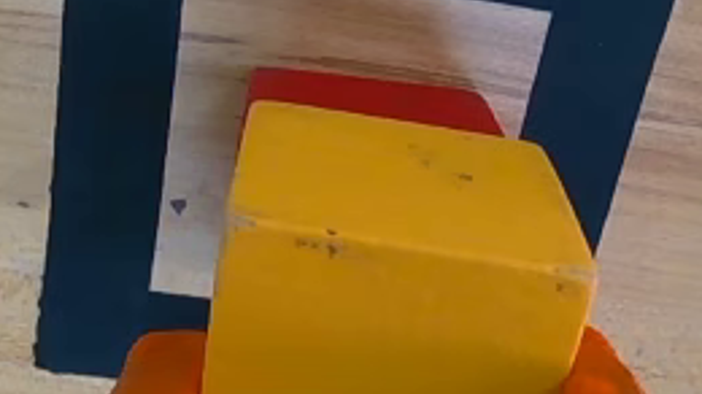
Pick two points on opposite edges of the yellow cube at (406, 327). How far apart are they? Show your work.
True size ~ 4.0 cm
Edge pixels: (215, 300), (574, 352)
Apparent size = sqrt((574 - 215)**2 + (352 - 300)**2) = 363 px
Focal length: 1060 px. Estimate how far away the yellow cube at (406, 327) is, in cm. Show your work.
Distance = focal length * true size / apparent size = 1060 * 4.0 / 363 = 11.7 cm
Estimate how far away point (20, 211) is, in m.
0.19
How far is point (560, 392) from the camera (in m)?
0.12
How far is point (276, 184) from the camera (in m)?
0.12
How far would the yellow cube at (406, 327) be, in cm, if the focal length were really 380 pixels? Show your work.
Distance = focal length * true size / apparent size = 380 * 4.0 / 363 = 4.2 cm
